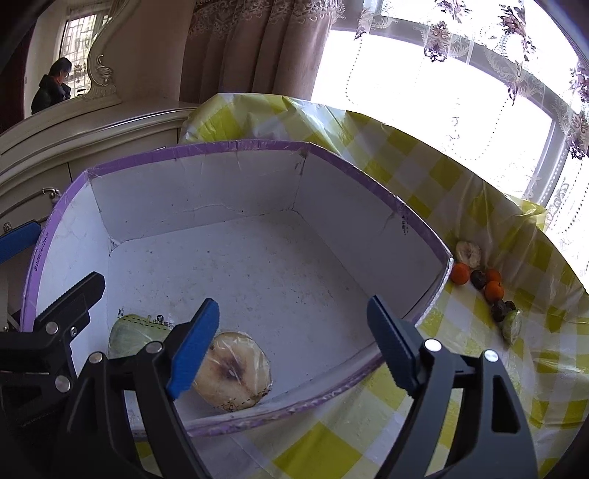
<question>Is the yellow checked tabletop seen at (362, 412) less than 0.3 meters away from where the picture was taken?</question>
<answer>Yep</answer>
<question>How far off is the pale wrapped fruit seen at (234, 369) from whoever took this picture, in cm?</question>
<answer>14.9 centimeters</answer>
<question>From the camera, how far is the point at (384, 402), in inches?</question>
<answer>6.6 inches</answer>
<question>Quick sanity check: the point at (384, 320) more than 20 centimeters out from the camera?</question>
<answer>Nope</answer>
